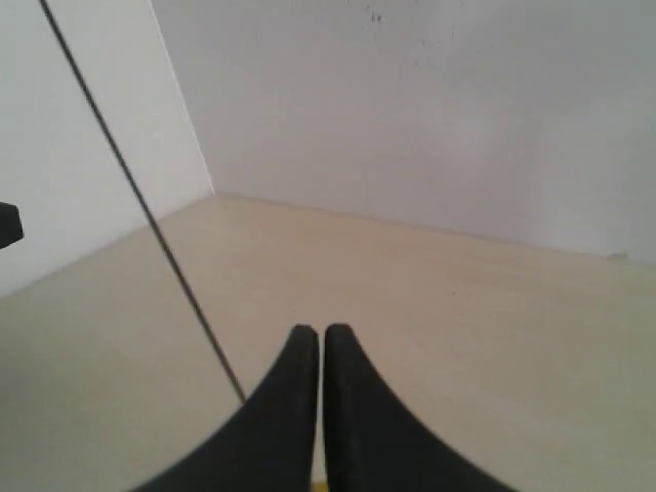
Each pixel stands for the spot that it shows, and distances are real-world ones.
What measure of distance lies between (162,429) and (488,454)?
29.9 cm

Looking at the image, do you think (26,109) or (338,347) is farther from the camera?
(26,109)

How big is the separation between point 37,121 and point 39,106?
0.03 m

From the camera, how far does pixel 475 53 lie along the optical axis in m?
0.63

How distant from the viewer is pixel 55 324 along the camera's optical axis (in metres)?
0.73

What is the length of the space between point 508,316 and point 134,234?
74.2cm

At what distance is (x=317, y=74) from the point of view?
0.80 m

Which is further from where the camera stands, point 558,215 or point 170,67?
point 170,67

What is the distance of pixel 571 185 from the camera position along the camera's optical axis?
2.055 ft

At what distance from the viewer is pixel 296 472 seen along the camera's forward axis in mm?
63

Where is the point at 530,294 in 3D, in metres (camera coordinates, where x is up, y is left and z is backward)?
(-0.079, -0.231, -0.576)

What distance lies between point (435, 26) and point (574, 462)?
0.51 meters

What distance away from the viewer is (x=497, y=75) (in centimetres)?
62.3

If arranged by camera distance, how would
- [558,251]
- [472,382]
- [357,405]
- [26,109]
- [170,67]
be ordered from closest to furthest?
1. [357,405]
2. [472,382]
3. [558,251]
4. [26,109]
5. [170,67]

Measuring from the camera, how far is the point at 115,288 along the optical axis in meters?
0.80

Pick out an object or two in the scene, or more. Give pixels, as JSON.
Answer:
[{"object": "string", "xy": [144, 204]}]

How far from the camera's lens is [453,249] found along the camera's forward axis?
70.0 centimetres

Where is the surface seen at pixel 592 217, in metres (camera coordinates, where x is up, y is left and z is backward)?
(0.009, -0.328, -0.628)
